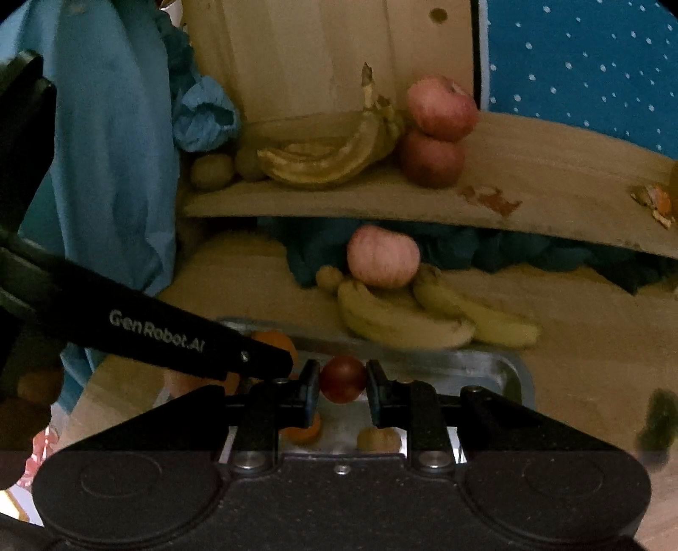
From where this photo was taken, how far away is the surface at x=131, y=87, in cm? Its depth is about 24.7 cm.
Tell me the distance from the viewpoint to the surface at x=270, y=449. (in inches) Somewhere near 2.5 in.
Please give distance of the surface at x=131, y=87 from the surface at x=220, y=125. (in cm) ~13.1 cm
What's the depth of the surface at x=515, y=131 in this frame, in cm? Somewhere near 28.2 cm.
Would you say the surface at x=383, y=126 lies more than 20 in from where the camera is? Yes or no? no
